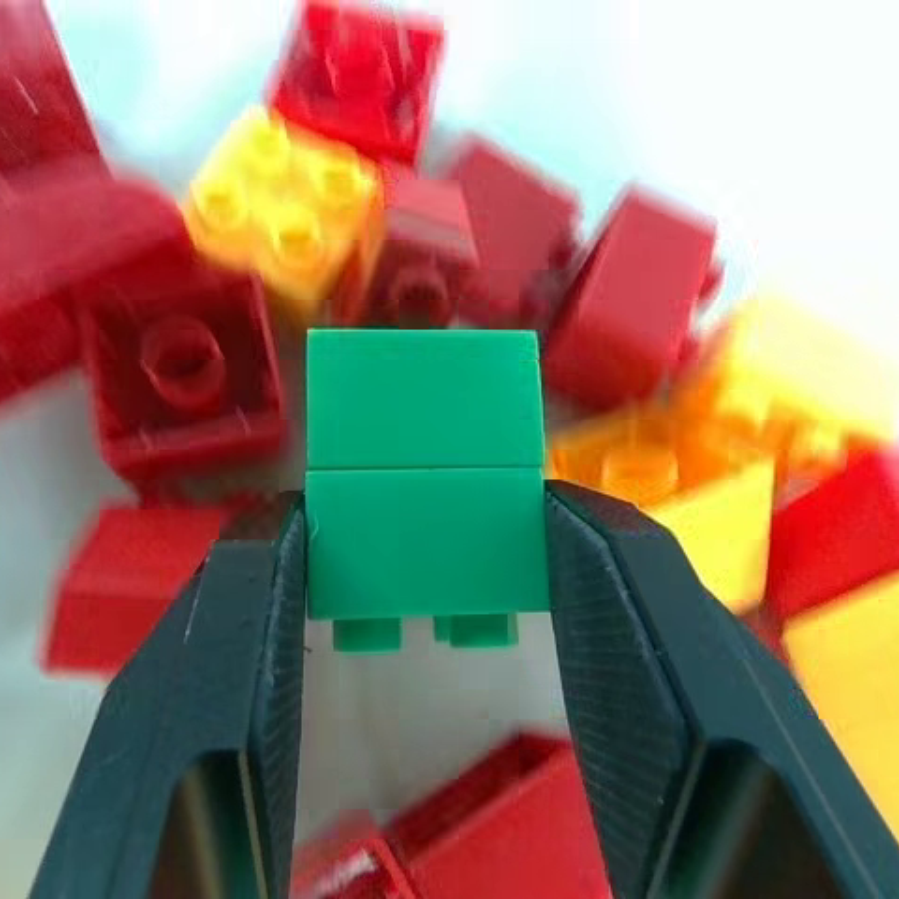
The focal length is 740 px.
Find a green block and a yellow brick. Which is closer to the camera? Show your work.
Green block: pixel (396, 397), depth ≈ 9.9 cm
Yellow brick: pixel (280, 201), depth ≈ 13.3 cm
Compare the depths: 9.9 < 13.3
Answer: green block
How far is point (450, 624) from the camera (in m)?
0.101
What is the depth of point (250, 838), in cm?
6.3
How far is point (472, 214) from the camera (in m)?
0.151
